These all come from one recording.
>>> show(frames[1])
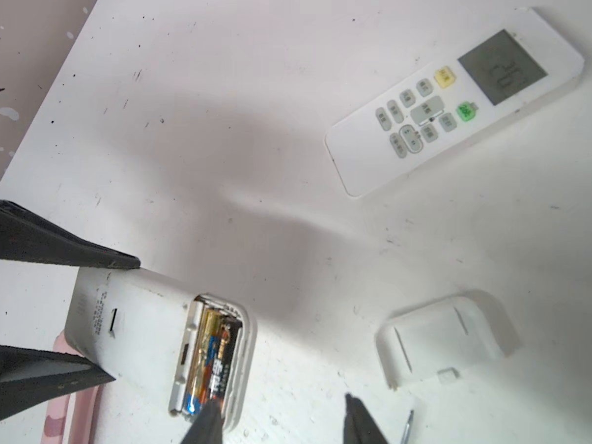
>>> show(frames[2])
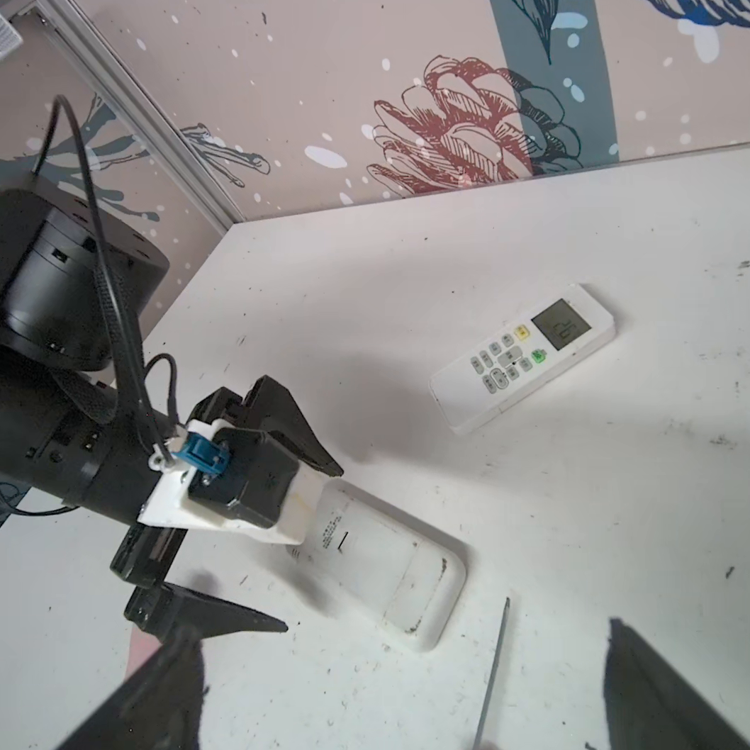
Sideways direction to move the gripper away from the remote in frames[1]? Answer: Left
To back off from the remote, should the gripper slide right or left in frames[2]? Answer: Left
